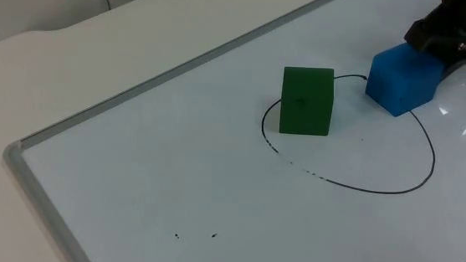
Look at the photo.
If someone looked at this image through the back of the sheet, on which side of the green cube @ <306, 101> would they see the blue cube @ <403, 78>, left or right?
Left.
Supposing the image were spun a quarter turn four times, would the blue cube @ <403, 78> lie to the left or right of the green cube @ <306, 101>?
Right.
